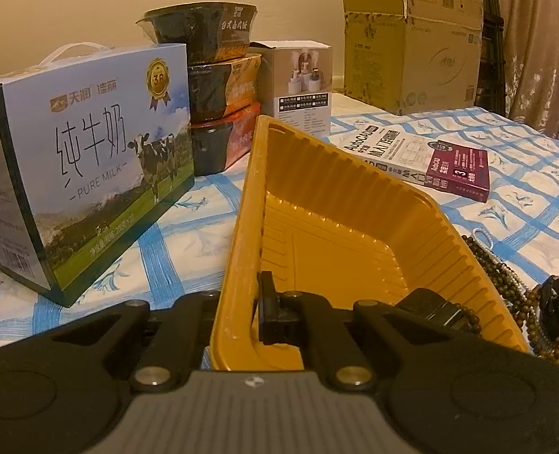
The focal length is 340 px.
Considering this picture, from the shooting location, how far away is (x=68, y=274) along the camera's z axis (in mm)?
265

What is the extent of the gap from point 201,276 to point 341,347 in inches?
10.55

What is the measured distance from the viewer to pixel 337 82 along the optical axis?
112.9 centimetres

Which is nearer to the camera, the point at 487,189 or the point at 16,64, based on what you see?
the point at 487,189

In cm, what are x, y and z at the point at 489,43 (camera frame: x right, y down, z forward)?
(119.7, -96.4, 143.4)

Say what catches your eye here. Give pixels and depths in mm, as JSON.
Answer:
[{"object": "book", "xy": [424, 160], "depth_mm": 530}, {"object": "table", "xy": [539, 187], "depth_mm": 500}, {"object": "cardboard box", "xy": [410, 40], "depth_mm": 763}, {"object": "tray", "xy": [337, 224], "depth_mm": 355}, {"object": "milk box", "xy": [79, 169], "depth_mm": 260}, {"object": "beads", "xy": [507, 289], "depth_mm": 286}]

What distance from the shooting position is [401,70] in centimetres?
80.8

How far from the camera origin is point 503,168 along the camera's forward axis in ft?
1.855

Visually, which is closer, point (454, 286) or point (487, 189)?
point (454, 286)

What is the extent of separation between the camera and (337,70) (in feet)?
3.902

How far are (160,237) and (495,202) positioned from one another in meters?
0.475

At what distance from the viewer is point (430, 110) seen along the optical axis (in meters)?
0.915

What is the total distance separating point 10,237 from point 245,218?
243 millimetres

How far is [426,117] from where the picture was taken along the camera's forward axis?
80.9 cm

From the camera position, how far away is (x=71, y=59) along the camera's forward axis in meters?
0.245

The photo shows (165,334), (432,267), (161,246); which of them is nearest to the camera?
(165,334)

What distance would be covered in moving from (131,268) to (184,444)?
0.312 metres

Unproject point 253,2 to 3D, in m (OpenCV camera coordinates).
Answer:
(-0.080, -0.781, 1.014)
